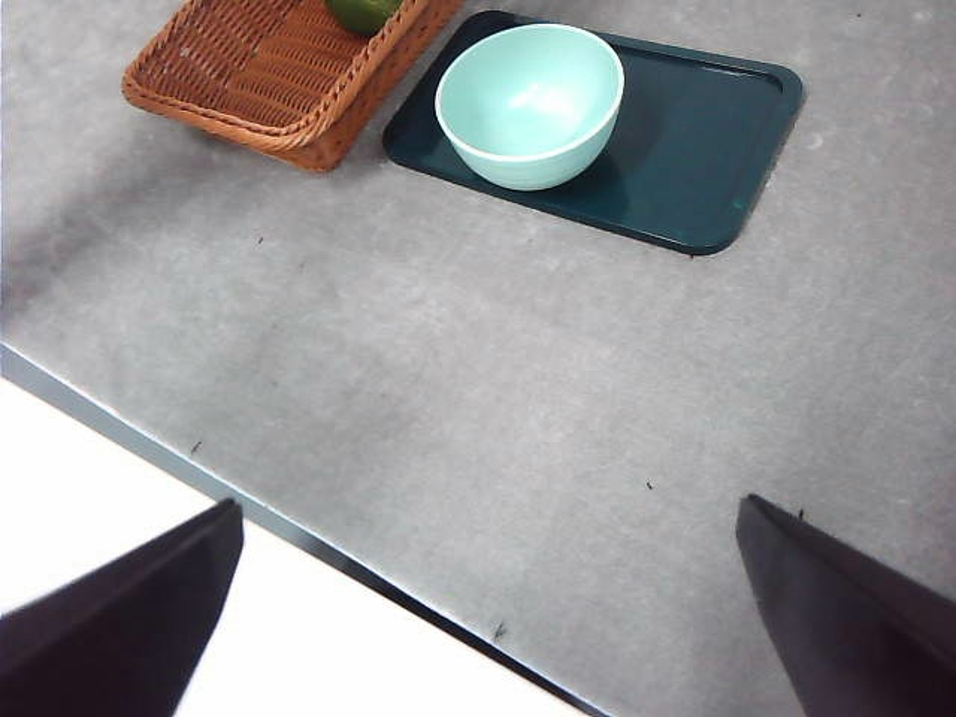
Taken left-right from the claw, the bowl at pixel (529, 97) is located 28 millimeters right.
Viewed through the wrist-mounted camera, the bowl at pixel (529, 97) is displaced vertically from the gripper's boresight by 70 millimeters up.
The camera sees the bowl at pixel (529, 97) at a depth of 473 millimeters.
